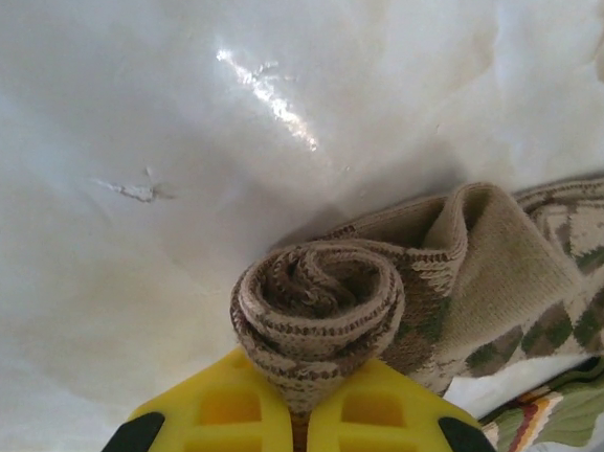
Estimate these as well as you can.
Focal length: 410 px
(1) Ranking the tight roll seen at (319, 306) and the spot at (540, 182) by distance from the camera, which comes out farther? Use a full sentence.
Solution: Between the tight roll seen at (319, 306) and the spot at (540, 182), the object deeper in the scene is the spot at (540, 182).
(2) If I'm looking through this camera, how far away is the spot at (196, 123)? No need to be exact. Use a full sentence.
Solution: In camera coordinates, the spot at (196, 123) has a depth of 7 cm.
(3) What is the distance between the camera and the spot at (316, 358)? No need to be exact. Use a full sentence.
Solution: The spot at (316, 358) lies at roughly 7 cm from the camera.
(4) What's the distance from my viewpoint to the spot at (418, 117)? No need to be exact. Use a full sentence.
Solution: The picture puts the spot at (418, 117) at a depth of 9 cm.
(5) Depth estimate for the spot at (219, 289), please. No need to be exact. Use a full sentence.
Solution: The spot at (219, 289) lies at roughly 9 cm from the camera.
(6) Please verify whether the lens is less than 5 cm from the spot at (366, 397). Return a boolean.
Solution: false
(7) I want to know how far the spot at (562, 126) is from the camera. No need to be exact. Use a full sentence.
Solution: The spot at (562, 126) lies at roughly 11 cm from the camera.
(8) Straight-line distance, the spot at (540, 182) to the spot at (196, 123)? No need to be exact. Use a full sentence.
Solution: The distance of the spot at (540, 182) from the spot at (196, 123) is about 10 cm.
